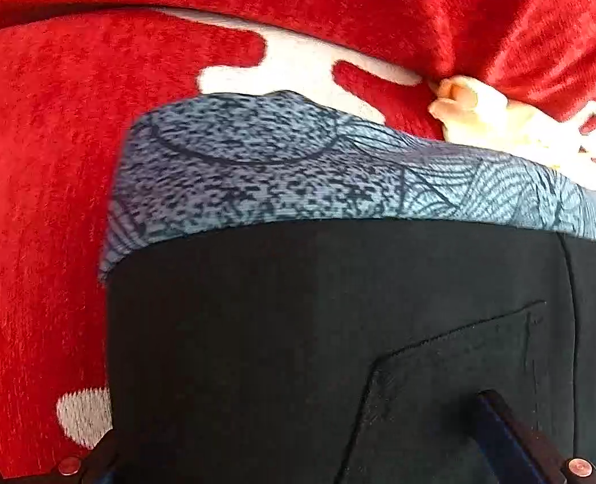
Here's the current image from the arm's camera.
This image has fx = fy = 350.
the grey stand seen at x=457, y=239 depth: can't see any grey stand
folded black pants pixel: x=322, y=369
